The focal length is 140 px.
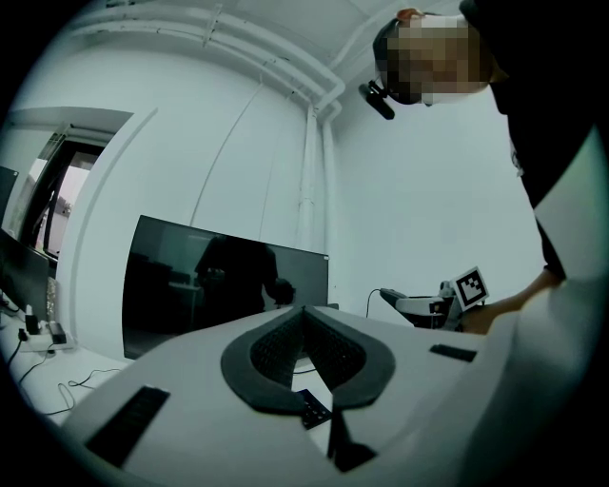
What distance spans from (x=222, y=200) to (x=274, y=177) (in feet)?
1.115

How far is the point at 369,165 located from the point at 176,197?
1312mm

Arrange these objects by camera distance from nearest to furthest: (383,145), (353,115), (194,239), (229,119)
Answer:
(194,239), (229,119), (383,145), (353,115)

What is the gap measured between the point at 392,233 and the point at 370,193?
0.370 m

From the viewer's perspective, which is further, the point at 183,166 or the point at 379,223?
the point at 379,223

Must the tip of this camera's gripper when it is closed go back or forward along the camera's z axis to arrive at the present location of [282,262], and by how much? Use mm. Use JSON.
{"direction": "forward", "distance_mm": 333}

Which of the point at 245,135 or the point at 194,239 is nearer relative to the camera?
the point at 194,239

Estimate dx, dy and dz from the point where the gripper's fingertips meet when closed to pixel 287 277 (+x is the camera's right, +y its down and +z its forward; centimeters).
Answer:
(-6.0, 6.1, 33.4)

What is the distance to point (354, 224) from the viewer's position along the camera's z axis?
1.068 metres

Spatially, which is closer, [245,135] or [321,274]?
[321,274]

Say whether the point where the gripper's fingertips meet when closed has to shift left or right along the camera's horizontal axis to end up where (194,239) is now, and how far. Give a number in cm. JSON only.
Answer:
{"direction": "left", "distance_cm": 28.9}

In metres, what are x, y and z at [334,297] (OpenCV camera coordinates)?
(0.163, 0.304, 0.740)

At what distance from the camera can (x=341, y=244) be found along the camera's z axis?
3.321 ft

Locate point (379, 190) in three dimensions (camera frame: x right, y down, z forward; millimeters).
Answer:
(552, -376, 956)

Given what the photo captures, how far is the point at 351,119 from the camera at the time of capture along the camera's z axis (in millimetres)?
1322

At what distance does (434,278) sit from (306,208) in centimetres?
78.7

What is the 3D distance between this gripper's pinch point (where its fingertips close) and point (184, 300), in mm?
350

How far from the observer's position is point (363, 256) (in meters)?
0.959

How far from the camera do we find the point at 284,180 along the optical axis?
0.832m

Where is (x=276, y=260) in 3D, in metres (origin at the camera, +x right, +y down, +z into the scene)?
(-0.086, 0.058, 0.434)

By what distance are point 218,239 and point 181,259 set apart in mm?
108

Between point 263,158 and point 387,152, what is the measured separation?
94.8 centimetres

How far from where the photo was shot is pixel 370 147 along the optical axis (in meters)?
1.074

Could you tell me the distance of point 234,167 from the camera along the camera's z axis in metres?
0.647

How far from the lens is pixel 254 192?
2.278 feet

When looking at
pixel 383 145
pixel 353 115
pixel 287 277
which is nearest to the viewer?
pixel 287 277

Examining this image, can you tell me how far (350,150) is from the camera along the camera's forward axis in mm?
1256
